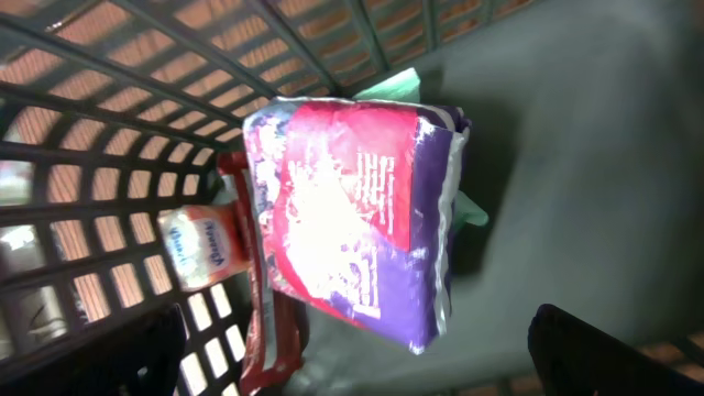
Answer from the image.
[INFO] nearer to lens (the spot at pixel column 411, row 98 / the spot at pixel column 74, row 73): the spot at pixel column 74, row 73
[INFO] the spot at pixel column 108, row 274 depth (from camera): 20.7 cm
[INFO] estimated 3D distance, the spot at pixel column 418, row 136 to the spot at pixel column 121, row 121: 16.1 cm
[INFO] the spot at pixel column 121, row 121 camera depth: 19.5 cm
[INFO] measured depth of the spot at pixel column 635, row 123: 23.9 cm
